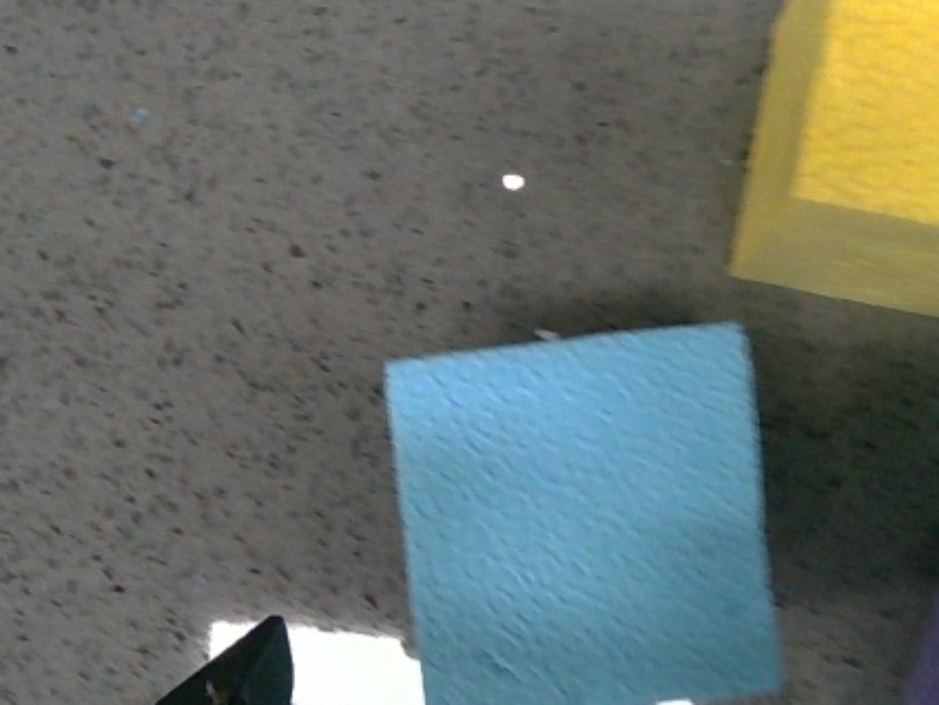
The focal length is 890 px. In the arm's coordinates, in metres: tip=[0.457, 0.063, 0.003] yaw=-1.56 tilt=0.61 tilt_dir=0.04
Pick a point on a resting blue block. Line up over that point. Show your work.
Resting blue block: pixel (581, 475)
Spot straight below the gripper: (622, 614)
Gap right in the image ≈ -0.006 m
Gap up in the image ≈ 0.021 m
Image right, in the arm's axes = (cos(yaw), sin(yaw)) = (cos(-1.56), sin(-1.56)) = (0.011, -1.000)
Image up, in the arm's axes = (-sin(yaw), cos(yaw)) = (1.000, 0.011)
Move = gap right * image right + gap up * image up = -0.006 * (0.011, -1.000) + 0.021 * (1.000, 0.011) = (0.021, 0.006) m
New position = tip + move = (0.457, 0.063) + (0.021, 0.006) = (0.478, 0.069) m
Distance to move = sqrt(0.021^2 + 0.006^2) = 0.022 m
Lined up to begin with (within 0.02 m)? 0.022 >= 0.02, so no
